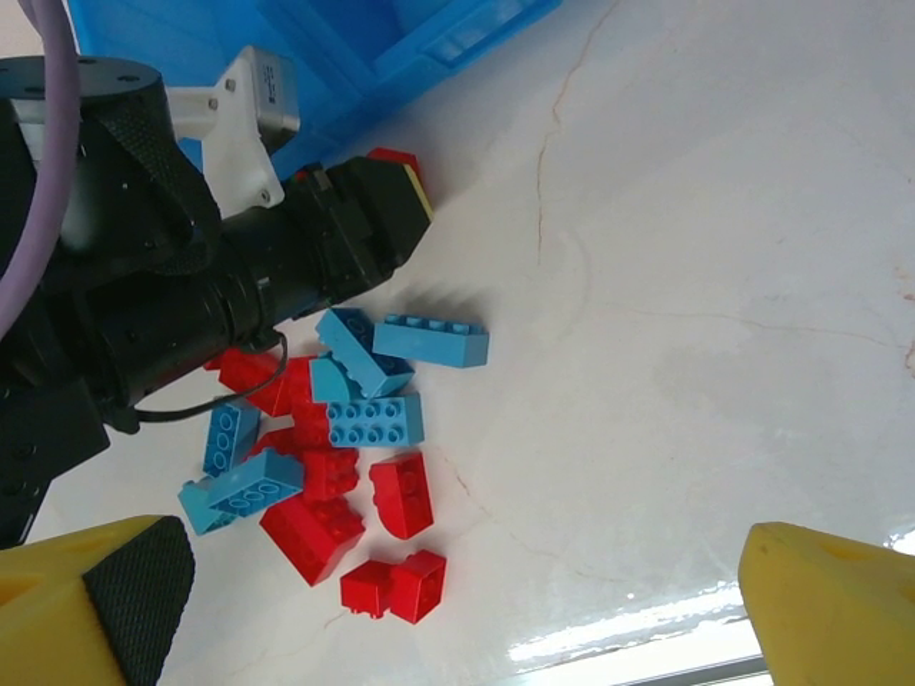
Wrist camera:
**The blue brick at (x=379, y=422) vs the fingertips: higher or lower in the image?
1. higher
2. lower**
1.

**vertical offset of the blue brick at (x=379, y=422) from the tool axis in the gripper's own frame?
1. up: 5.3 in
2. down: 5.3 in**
2.

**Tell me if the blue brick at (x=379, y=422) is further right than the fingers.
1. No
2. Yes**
1.

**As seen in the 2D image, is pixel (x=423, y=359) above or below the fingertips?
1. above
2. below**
1.

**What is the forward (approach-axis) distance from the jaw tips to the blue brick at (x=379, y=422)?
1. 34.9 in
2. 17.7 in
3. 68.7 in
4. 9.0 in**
4.

